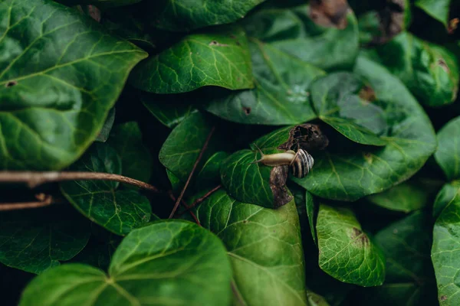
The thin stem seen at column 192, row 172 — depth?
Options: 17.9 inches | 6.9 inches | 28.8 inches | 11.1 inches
11.1 inches
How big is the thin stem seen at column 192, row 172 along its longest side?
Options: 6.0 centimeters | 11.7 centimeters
6.0 centimeters
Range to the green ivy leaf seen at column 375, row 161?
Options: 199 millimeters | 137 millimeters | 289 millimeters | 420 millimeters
289 millimeters
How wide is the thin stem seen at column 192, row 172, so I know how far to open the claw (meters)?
0.002 meters.
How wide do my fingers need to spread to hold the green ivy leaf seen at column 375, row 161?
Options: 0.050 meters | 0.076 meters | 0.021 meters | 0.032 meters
0.076 meters
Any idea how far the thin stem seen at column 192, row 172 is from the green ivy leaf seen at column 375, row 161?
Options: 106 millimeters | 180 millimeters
106 millimeters
